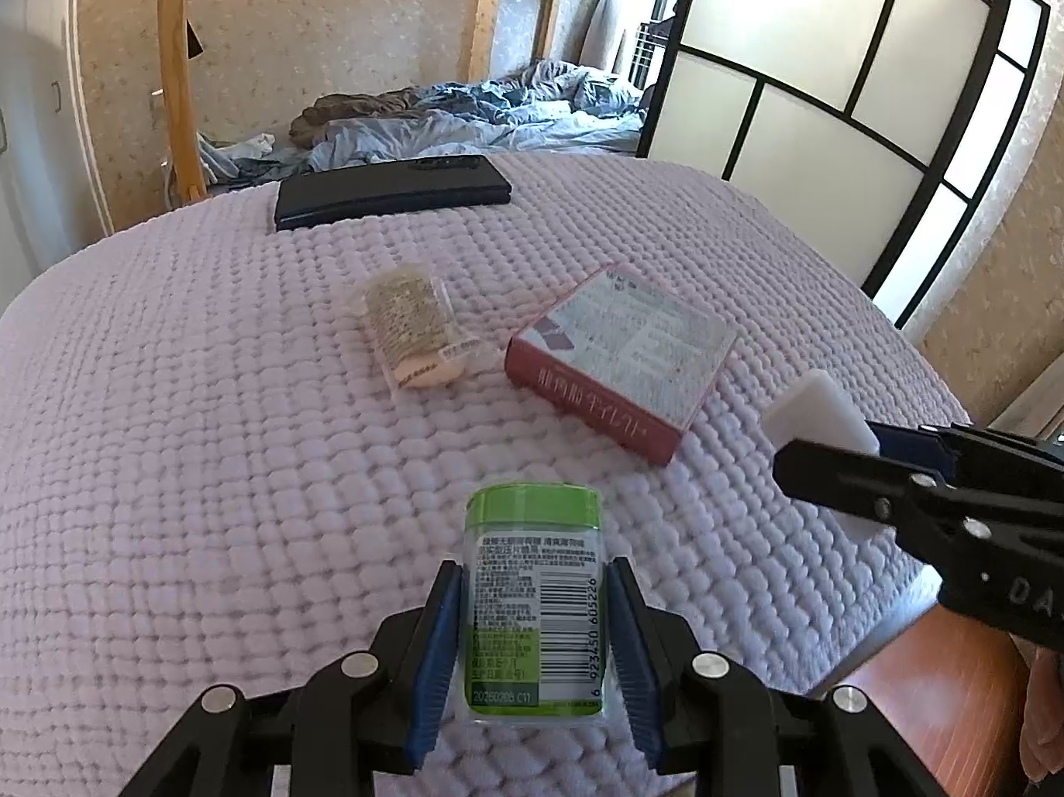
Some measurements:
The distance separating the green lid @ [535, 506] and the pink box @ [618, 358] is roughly 3.8 inches.
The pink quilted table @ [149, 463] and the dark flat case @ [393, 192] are 8.9 inches apart.
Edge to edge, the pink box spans 3.0 inches.
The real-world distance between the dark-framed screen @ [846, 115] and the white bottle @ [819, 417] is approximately 46.5 inches.
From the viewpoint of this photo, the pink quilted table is 6.0 inches away.
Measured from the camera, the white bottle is 4.8 inches away.
